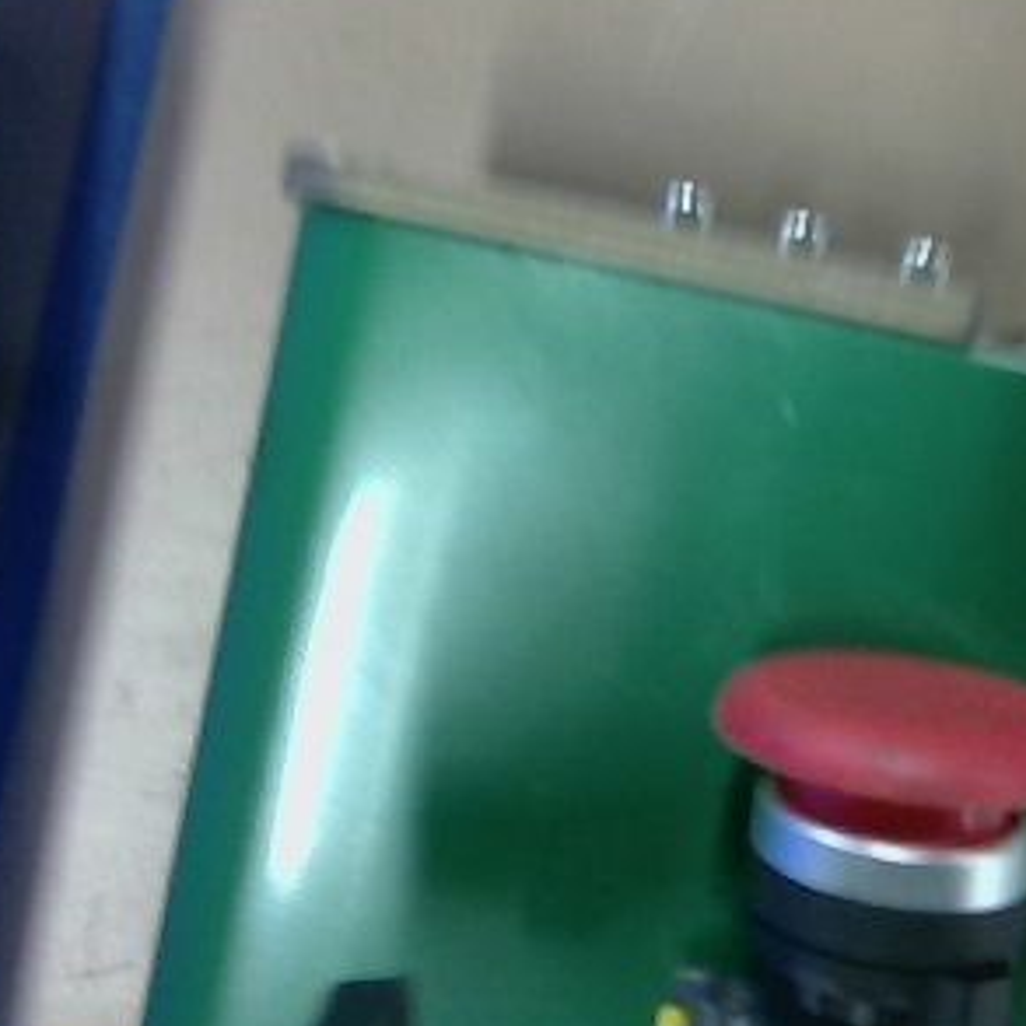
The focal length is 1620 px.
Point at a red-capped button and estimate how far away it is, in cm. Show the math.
Location: (880, 744)
Endpoints: (892, 839), (919, 659)
Apparent size = sqrt((919 - 892)^2 + (839 - 659)^2) = 182 px
Actual size: about 2.1 cm
Depth = focal length * actual size / apparent size = 1620 * 2.1 / 182 = 18.7 cm
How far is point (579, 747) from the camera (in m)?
0.189
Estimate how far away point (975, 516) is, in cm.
18.7
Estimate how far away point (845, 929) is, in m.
0.176
